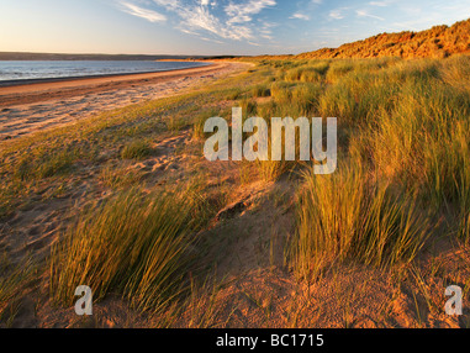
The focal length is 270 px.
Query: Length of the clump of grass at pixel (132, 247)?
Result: 0.90 m.
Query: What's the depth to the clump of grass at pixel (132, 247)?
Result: 1.41 m.
